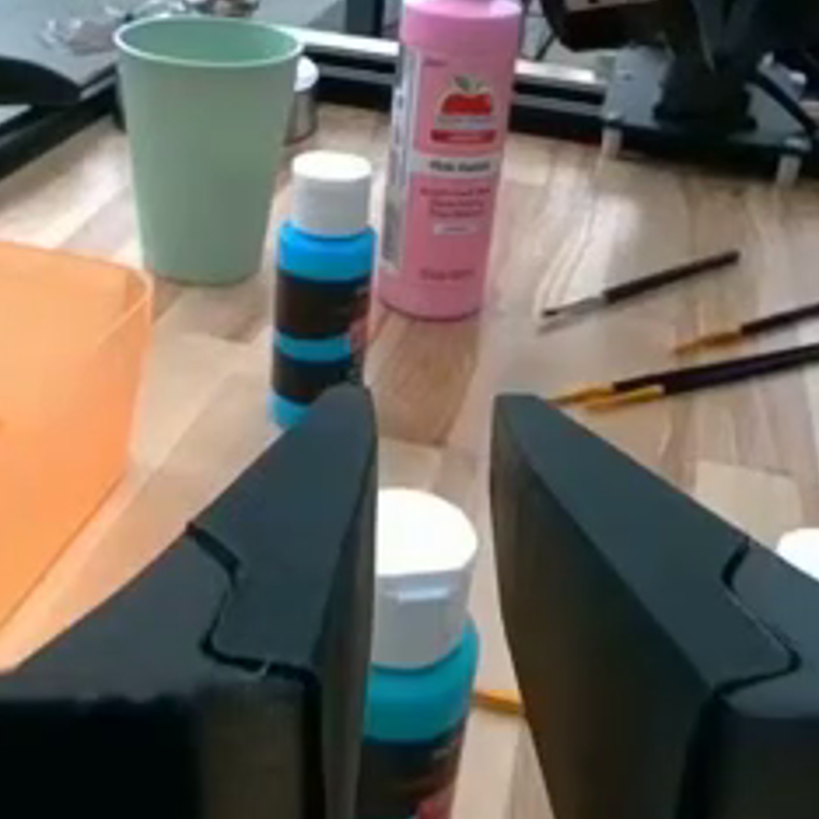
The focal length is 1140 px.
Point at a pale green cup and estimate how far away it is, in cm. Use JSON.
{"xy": [208, 68], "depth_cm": 46.4}
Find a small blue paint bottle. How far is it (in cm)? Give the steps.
Position in the image: (327, 243)
Edges: (279, 287), (370, 291)
Span in pixels = sqrt((370 - 279)^2 + (291 - 287)^2) = 91 px
Actual span ≈ 3.1 cm
Depth = focal length * actual span / span in pixels = 1140 * 3.1 / 91 = 38.8 cm
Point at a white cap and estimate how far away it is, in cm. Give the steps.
Position in the image: (428, 537)
Edges: (421, 668), (429, 493)
Span in pixels = sqrt((429 - 421)^2 + (668 - 493)^2) = 175 px
Actual span ≈ 3.0 cm
Depth = focal length * actual span / span in pixels = 1140 * 3.0 / 175 = 19.5 cm
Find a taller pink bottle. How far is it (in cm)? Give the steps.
Position in the image: (456, 15)
Edges: (395, 117), (506, 129)
Span in pixels = sqrt((506 - 395)^2 + (129 - 117)^2) = 112 px
Actual span ≈ 4.6 cm
Depth = focal length * actual span / span in pixels = 1140 * 4.6 / 112 = 46.8 cm
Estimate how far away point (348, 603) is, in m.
0.074
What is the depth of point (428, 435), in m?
0.417
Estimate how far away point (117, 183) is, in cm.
61.6
